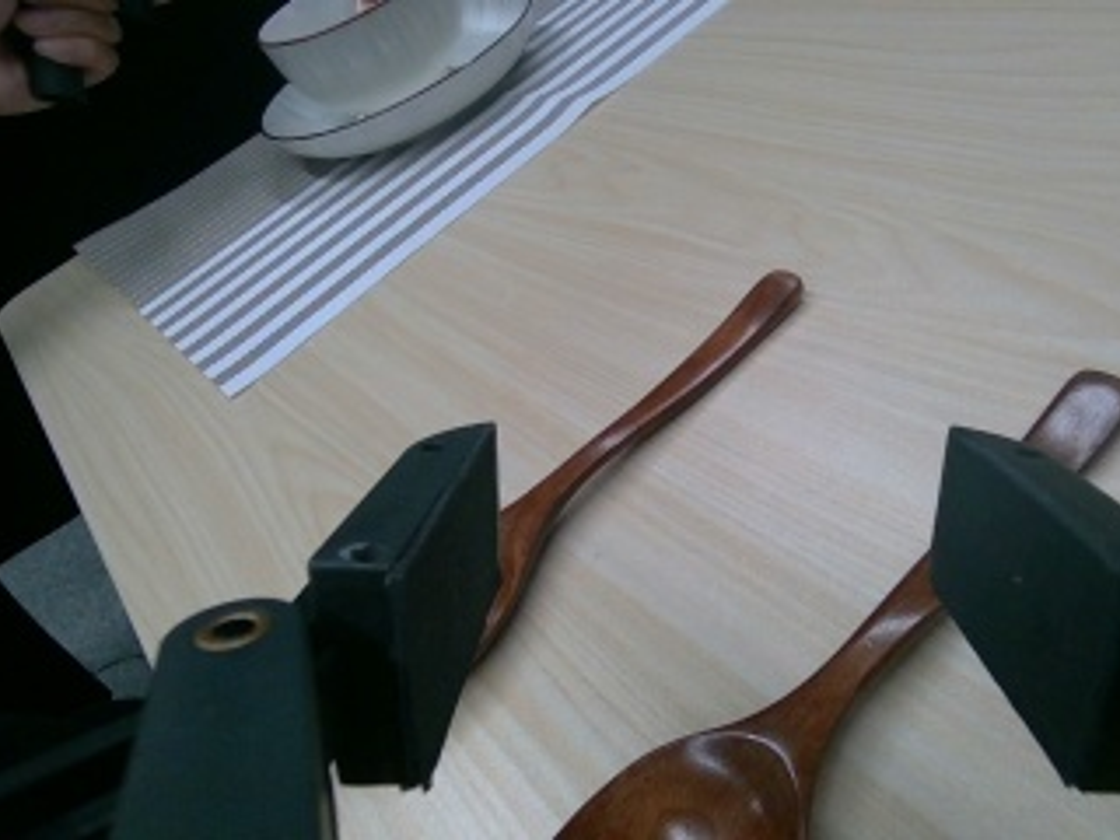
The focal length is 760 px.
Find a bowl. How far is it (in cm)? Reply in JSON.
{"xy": [383, 43], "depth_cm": 40.4}
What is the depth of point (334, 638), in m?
0.070
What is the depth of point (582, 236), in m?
0.313
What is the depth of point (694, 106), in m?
0.358
